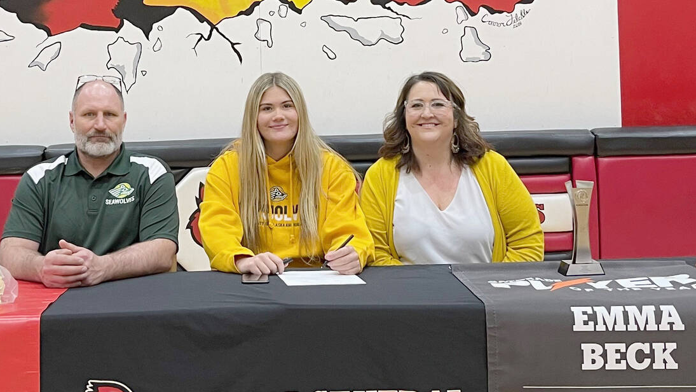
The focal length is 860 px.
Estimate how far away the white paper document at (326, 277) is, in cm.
223.3
